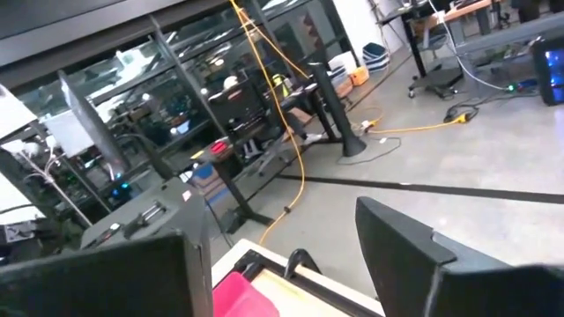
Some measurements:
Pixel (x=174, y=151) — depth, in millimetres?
3510 millimetres.

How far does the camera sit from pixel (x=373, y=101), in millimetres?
I'd estimate 3917 millimetres.

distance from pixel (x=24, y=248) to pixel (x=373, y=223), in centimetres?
Straight line: 69.5 centimetres.

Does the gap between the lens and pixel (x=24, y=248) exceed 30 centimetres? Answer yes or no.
yes

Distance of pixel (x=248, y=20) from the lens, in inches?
148.3 inches from the camera.

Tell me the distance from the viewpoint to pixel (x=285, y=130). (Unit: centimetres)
I'd say 289.9 centimetres.

